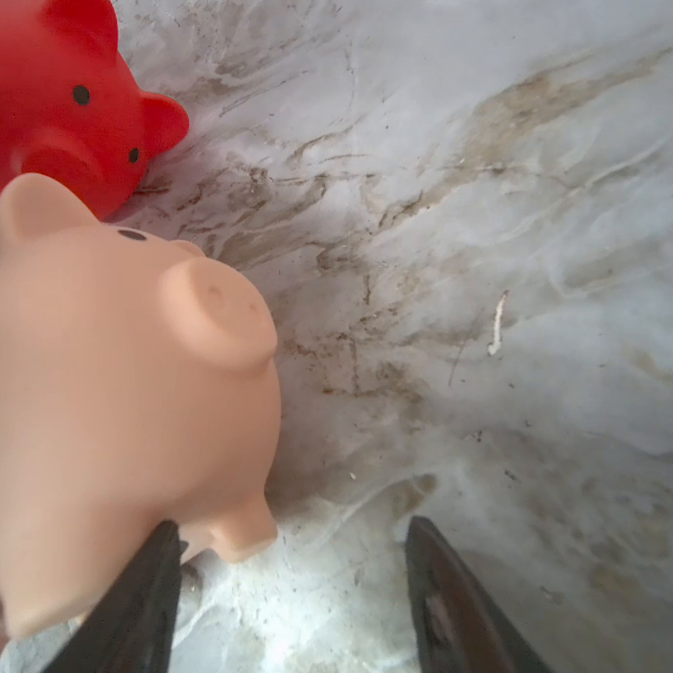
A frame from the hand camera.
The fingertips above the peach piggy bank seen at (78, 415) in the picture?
No.
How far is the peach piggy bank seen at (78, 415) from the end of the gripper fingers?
Close to 5.4 centimeters.
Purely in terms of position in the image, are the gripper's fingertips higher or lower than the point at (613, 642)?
The gripper's fingertips are higher in the image.
